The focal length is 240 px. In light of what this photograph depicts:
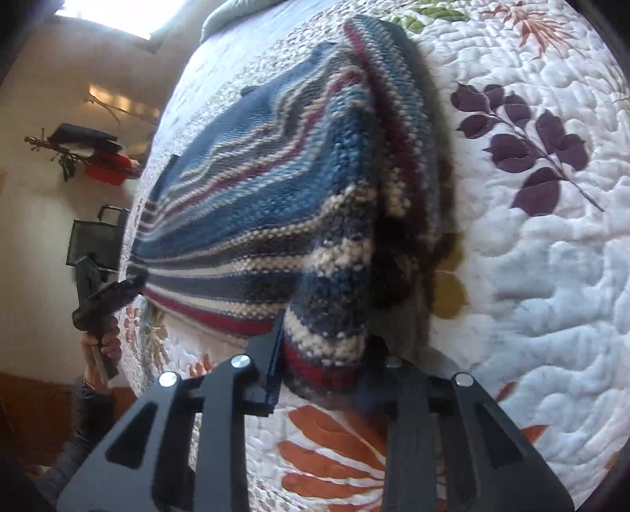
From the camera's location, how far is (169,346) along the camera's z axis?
0.936 feet

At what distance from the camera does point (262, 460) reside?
147 mm

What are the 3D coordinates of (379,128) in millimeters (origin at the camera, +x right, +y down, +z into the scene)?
(27, -55, 89)

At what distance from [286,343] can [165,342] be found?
0.310 m

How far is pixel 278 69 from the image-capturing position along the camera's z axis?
0.854 ft

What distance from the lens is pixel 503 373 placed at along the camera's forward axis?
0.070 m

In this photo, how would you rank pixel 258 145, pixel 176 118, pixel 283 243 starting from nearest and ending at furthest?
1. pixel 283 243
2. pixel 258 145
3. pixel 176 118

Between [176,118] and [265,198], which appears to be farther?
[176,118]

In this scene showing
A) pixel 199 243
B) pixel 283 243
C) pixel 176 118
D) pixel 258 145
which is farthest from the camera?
pixel 176 118

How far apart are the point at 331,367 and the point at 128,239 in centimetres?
88.8

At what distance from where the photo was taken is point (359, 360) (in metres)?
0.078

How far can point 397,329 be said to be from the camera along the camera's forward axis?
10.5 centimetres

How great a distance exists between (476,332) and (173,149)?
2.333ft

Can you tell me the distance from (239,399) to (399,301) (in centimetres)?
7.8

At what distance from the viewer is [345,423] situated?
11.0 cm

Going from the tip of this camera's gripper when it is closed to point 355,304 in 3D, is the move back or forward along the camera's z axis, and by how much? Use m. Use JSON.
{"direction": "back", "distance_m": 0.051}

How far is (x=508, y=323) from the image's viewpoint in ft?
0.243

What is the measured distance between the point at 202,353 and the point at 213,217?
141 mm

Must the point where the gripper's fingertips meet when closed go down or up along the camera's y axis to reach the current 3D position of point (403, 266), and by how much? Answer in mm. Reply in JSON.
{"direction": "up", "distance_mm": 33}

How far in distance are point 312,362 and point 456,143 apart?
0.123 m

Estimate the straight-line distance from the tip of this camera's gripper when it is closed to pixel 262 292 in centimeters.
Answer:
3.6

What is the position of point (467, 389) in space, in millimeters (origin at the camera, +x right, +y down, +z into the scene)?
(50, 43, 60)

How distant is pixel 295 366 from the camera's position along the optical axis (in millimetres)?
85

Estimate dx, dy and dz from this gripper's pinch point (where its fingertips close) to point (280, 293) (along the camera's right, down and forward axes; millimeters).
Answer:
(-20, -18, 1)

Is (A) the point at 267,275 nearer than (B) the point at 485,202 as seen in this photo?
No

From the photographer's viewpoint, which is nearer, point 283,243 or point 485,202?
point 485,202

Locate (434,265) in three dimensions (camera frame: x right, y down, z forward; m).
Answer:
(0.053, 0.003, 0.100)
